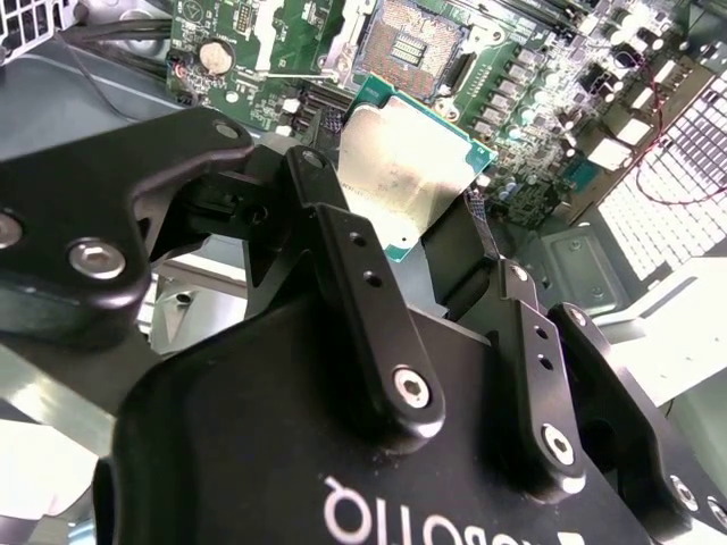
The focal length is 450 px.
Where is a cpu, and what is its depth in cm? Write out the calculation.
Location: (400, 169)
Opposite edges: (348, 118), (445, 208)
Size in the image = √((445 − 348)² + (208 − 118)²) = 132 px
True size ≈ 4.5 cm
Distance from the camera = focal length × true size ÷ size in the image = 450 × 4.5 ÷ 132 = 15.3 cm
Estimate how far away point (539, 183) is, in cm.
34.9
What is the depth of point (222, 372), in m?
0.064
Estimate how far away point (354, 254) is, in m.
0.088
